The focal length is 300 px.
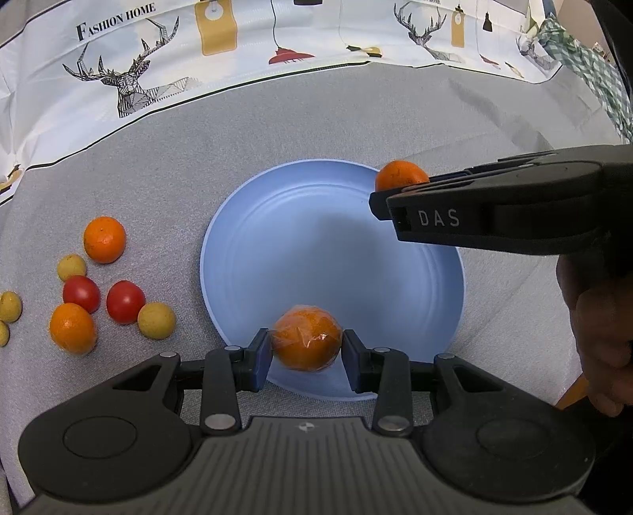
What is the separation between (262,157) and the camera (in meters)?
0.280

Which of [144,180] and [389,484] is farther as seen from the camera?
[144,180]

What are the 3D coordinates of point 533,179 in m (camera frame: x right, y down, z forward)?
(0.061, -0.023, 0.060)

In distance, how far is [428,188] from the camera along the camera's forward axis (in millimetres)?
113

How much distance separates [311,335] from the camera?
0.437 ft

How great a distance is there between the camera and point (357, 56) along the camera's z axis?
0.398 metres

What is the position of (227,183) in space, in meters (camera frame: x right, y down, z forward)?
(-0.077, -0.077, 0.261)

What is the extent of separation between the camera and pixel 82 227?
0.721 ft

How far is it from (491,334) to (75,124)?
56.5 centimetres

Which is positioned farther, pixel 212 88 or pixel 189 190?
pixel 212 88

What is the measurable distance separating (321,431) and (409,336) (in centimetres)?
16.7

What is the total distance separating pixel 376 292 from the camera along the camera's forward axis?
0.224m

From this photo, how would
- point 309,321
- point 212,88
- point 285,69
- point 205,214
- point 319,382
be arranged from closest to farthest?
point 309,321 → point 319,382 → point 205,214 → point 212,88 → point 285,69

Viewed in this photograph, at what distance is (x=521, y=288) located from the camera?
241 millimetres

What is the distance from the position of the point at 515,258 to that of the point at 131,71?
0.565m

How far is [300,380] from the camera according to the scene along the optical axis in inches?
6.96

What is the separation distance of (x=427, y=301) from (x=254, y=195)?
0.541 ft

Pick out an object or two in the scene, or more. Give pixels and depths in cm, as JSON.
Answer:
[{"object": "plastic-wrapped orange", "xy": [307, 337], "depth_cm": 13.3}, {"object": "blue plate", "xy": [317, 246], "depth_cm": 23.6}]
